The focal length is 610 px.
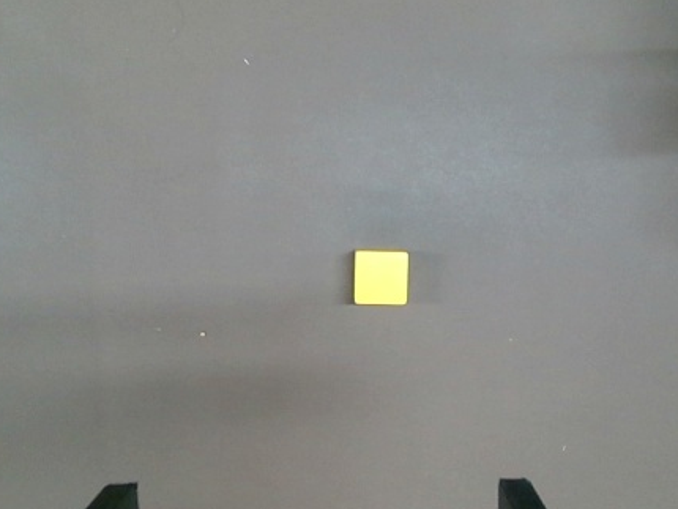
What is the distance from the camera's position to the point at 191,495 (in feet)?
2.077

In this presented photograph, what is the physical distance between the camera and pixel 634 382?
2.011ft

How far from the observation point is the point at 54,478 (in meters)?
0.636

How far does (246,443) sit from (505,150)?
0.398 metres

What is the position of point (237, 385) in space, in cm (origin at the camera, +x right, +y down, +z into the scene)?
(-10.4, 13.4, 62.5)

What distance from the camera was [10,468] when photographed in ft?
2.089

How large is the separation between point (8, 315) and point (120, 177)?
7.23 inches

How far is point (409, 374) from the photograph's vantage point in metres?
0.620

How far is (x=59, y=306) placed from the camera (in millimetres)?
626

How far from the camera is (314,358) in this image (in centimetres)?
62.2

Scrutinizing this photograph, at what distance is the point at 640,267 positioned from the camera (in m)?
0.606

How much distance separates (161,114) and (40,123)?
0.122 metres

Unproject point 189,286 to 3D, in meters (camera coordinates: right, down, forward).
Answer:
(-0.150, 0.032, 0.621)

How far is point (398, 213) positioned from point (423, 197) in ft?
0.097

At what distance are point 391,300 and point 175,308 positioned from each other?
0.728 feet

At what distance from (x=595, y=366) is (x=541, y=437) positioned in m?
0.092

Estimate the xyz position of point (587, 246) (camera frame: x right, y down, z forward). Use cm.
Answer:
(25.1, -0.8, 60.7)

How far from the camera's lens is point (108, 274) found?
623mm
